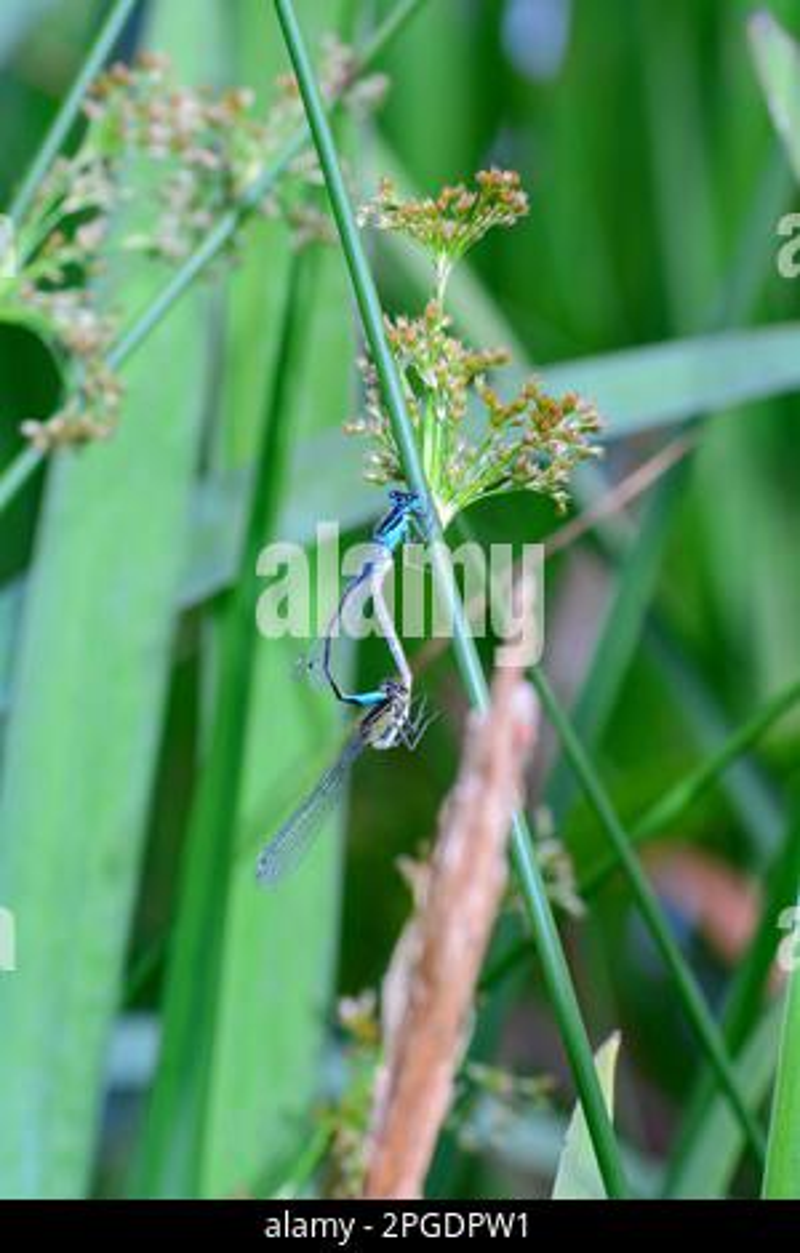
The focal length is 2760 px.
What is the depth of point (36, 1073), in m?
0.39
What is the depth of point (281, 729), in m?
0.43
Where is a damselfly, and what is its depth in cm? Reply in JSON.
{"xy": [372, 593], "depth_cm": 26.9}
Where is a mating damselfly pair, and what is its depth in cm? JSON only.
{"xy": [377, 702], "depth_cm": 27.7}
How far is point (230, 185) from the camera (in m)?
0.36
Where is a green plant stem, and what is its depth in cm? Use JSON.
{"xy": [652, 915], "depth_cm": 33.8}
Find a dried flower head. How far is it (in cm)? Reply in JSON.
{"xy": [465, 374], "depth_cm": 26.3}
